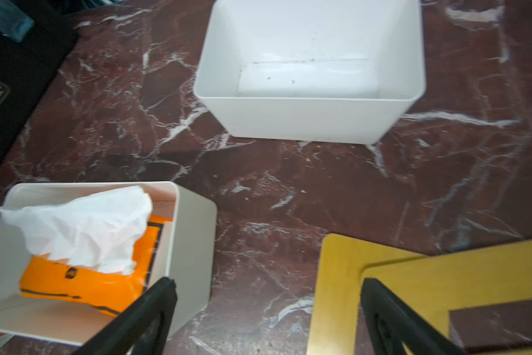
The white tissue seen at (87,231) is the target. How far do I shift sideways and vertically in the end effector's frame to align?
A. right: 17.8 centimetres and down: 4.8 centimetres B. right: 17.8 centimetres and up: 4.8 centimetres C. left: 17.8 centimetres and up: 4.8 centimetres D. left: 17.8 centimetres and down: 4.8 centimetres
D.
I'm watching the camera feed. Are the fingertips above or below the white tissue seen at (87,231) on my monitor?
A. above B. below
B.
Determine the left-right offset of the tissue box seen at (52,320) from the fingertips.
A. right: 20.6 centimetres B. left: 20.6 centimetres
B.
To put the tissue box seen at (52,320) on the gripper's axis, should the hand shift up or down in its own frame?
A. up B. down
B.
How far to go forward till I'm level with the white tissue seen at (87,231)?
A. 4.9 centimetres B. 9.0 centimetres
B.
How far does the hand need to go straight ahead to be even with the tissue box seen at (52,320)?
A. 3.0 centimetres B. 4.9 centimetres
B.
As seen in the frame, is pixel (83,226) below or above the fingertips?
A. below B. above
B.
